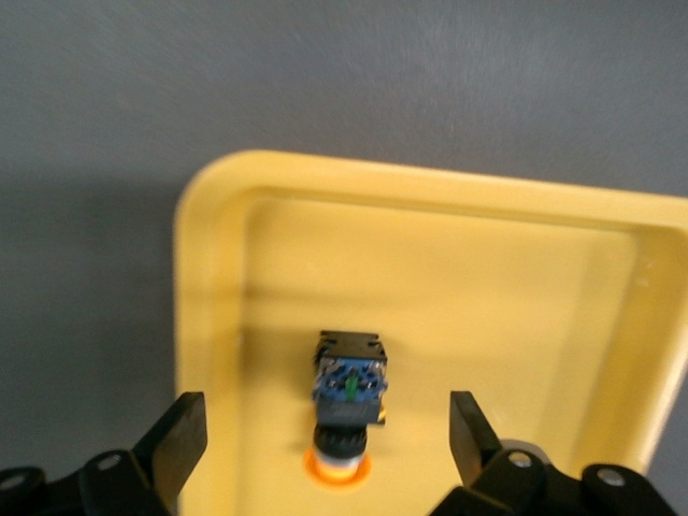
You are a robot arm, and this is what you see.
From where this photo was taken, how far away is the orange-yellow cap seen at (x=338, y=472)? about 221 millimeters
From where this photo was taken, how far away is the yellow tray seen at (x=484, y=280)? about 229 millimeters
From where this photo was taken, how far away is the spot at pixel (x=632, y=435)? about 239 millimeters
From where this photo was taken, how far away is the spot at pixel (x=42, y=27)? about 178 millimeters
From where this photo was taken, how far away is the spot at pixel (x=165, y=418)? about 130 millimeters
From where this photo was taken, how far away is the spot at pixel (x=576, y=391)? about 257 millimeters
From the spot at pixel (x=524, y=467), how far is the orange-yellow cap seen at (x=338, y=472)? about 144 millimeters
